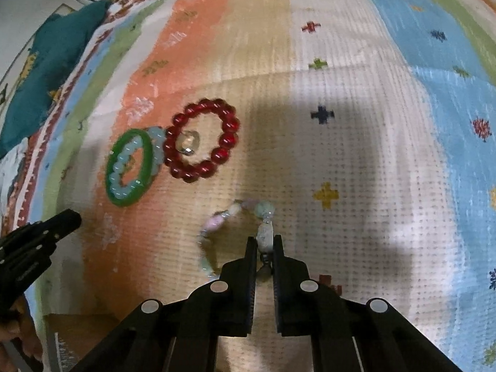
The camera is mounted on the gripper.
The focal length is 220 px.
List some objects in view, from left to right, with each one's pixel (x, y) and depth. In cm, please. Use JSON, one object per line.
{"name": "green bangle", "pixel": [132, 139], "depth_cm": 19.0}
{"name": "red bead bracelet", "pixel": [178, 168], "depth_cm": 16.3}

